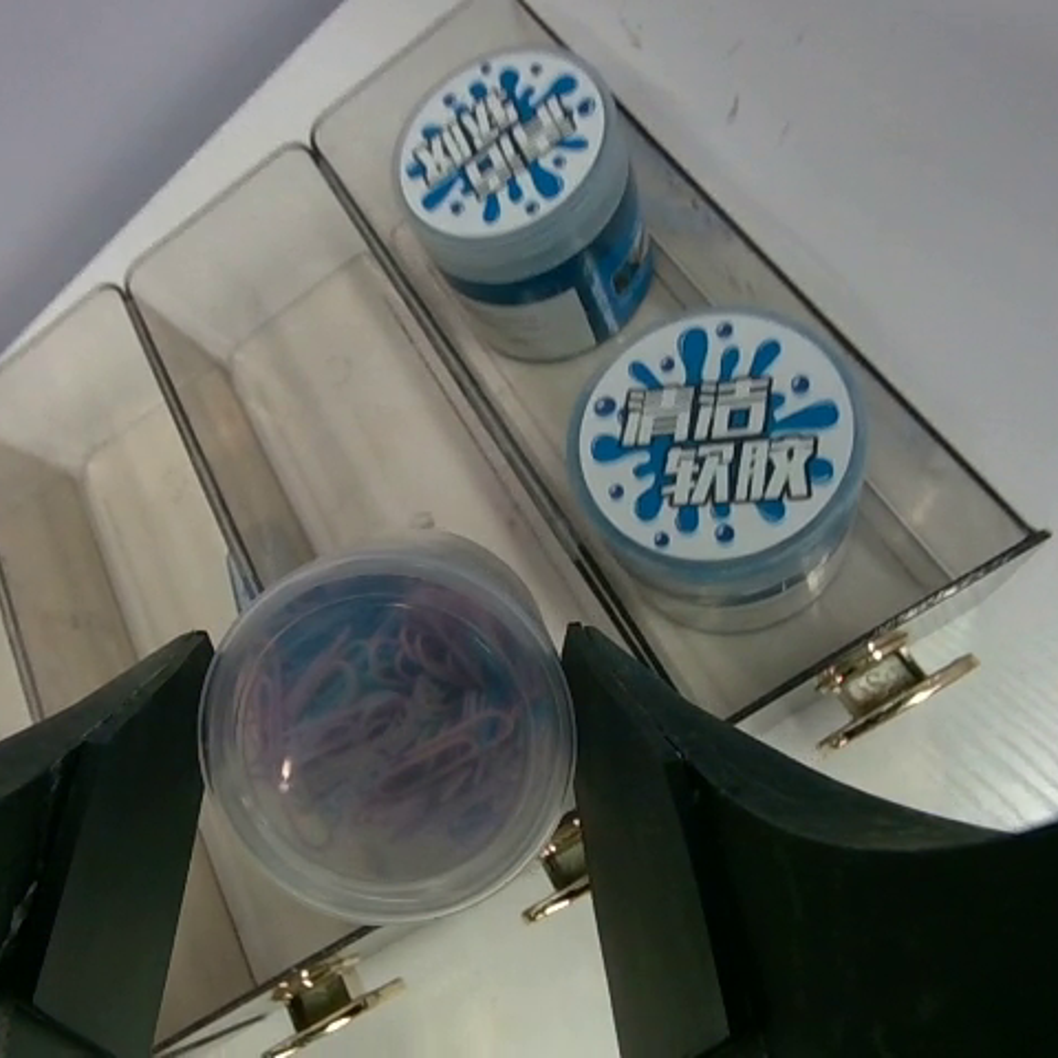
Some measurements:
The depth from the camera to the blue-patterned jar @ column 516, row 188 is 0.23 m.
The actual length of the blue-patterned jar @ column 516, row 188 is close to 0.09 m.
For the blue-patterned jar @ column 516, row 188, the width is 0.06 m.
